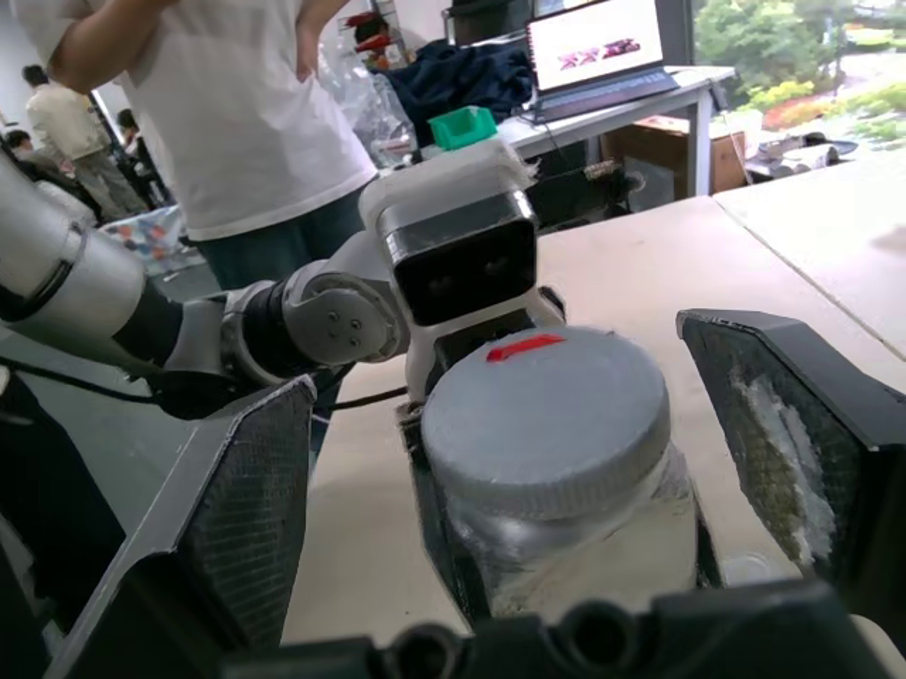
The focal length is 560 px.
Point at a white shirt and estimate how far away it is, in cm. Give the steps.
Pixel: (259, 149)
Endpoints: (151, 148), (310, 77)
Span in pixels = √((310 - 151)² + (148 - 77)²) = 174 px
Actual span ≈ 34.0 cm
Distance from the camera = focal length · actual span / span in pixels = 560 · 34.0 / 174 = 109.4 cm
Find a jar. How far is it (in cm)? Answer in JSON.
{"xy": [561, 474], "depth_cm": 8.2}
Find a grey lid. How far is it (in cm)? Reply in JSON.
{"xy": [545, 432], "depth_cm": 9.0}
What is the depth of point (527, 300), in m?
0.18
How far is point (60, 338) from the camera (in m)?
0.29
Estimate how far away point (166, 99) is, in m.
1.00
